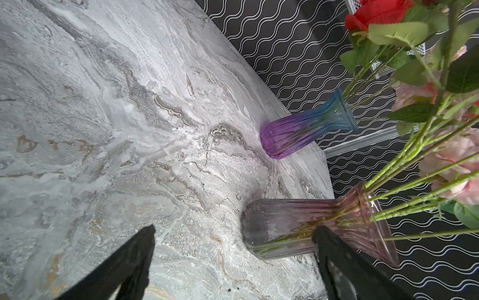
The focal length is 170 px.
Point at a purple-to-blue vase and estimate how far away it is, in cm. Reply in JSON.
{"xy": [297, 132], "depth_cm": 43.8}
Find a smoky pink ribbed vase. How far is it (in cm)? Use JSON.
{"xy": [297, 226], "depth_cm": 26.2}
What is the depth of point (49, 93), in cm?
19.1
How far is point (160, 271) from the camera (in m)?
0.207
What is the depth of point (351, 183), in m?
0.829
